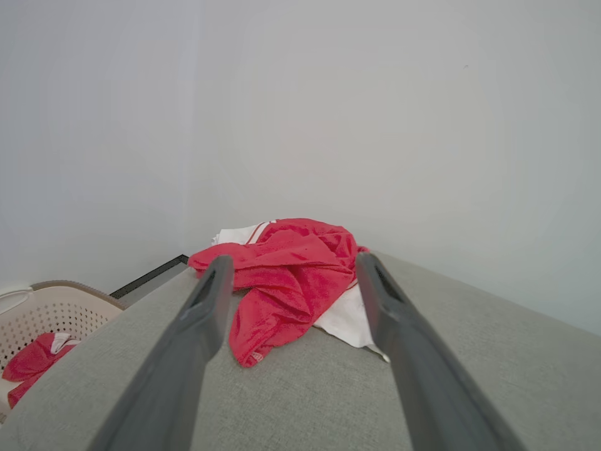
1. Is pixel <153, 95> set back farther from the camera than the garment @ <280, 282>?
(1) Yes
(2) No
(1)
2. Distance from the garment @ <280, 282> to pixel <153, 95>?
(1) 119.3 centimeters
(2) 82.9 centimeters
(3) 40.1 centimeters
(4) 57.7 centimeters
(4)
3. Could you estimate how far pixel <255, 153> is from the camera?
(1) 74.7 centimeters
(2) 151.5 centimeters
(1)
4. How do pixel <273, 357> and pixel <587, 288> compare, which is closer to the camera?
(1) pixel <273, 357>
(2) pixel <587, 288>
(1)
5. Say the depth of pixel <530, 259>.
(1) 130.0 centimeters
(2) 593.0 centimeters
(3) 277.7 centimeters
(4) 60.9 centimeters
(4)
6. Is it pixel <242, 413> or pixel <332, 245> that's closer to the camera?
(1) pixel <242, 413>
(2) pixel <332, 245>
(1)
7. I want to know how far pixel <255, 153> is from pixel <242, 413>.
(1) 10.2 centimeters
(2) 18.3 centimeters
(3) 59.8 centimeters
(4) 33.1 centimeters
(3)
